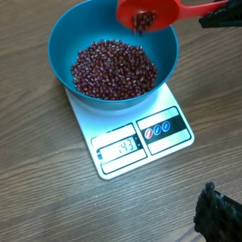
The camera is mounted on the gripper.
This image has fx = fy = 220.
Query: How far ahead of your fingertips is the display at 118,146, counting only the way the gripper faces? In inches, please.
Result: 7.8 in forward.
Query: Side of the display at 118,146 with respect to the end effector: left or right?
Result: Right, as far as I can tell.
